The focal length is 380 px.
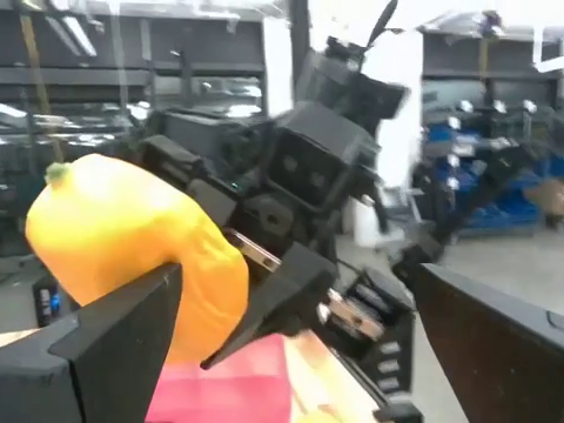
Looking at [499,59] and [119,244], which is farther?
[499,59]

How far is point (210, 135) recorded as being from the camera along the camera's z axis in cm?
21.6

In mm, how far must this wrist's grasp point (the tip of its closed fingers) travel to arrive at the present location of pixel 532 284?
3885

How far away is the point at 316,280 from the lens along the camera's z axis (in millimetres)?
189

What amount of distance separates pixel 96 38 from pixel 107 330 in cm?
453.1

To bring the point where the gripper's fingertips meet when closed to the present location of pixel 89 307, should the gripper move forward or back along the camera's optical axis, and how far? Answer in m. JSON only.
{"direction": "back", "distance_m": 0.035}

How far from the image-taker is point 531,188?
15.624 feet

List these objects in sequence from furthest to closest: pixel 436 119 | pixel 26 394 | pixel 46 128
pixel 436 119 → pixel 46 128 → pixel 26 394

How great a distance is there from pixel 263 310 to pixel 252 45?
173.74 inches

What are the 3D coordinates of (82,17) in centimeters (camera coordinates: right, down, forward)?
(-201.1, -196.3, 374.8)

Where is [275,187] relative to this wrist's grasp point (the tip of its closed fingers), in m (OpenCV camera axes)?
(-0.010, -0.033, 0.096)

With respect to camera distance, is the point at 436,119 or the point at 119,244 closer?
the point at 119,244

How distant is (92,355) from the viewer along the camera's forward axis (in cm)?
6.1

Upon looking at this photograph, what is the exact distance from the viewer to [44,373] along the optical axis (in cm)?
5.1

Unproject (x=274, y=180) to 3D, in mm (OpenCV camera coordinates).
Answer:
(-4, -17, 205)

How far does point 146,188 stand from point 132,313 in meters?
0.046

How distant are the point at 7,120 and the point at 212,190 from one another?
4.476 m

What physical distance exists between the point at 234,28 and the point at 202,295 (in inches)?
176.43

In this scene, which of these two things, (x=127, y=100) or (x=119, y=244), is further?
(x=127, y=100)

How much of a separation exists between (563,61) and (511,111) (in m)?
0.799

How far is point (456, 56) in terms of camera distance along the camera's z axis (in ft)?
14.301

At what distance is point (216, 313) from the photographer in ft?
0.402

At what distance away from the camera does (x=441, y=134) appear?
4.284m

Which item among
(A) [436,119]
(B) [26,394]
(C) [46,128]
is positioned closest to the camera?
(B) [26,394]

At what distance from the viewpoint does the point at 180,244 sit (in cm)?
11.0

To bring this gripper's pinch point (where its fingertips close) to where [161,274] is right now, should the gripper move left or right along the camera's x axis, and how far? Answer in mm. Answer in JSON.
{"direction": "left", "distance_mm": 37}

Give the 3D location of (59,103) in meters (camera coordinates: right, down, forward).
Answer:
(-2.269, -1.095, 3.774)
